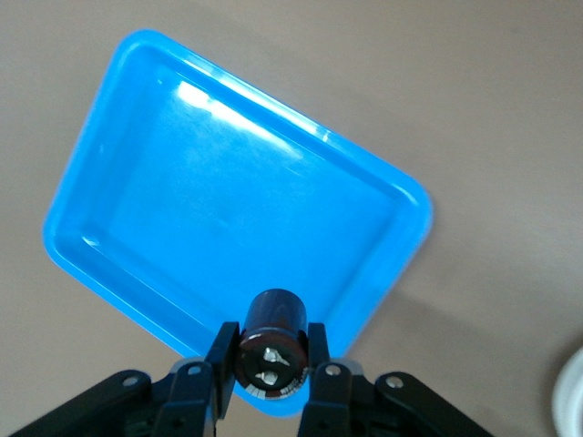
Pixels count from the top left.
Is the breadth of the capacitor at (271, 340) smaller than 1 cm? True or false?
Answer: false
